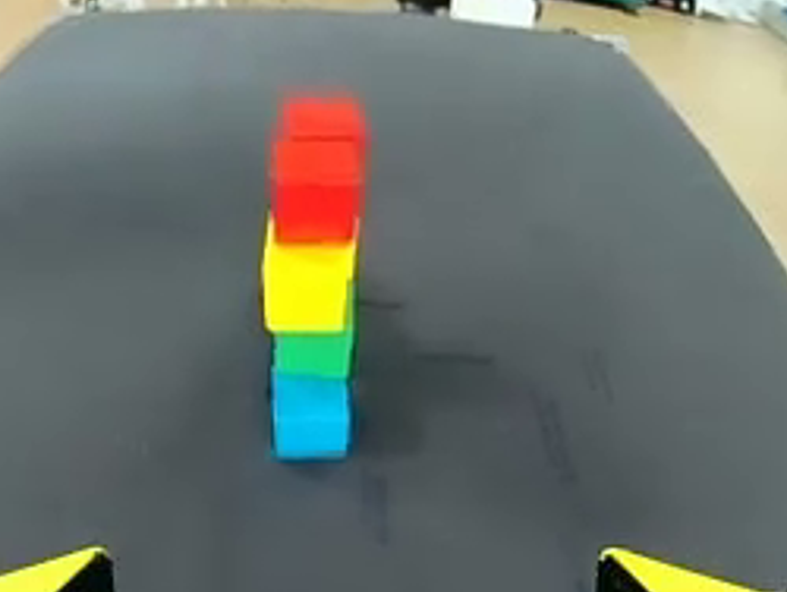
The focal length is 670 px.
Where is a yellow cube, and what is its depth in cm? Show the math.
Position in the image: (306, 278)
Edges: (262, 275), (354, 275)
Size in pixels = 354 - 262 = 92 px
Physical size ≈ 3.3 cm
Distance = focal length · physical size / size in pixels = 670 · 3.3 / 92 = 24.0 cm
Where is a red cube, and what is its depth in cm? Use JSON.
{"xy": [313, 174], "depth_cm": 22.4}
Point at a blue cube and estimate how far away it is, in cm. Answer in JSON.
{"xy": [313, 404], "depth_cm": 26.5}
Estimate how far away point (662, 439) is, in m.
0.303
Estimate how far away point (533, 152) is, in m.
0.493
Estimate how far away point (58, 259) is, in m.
0.361
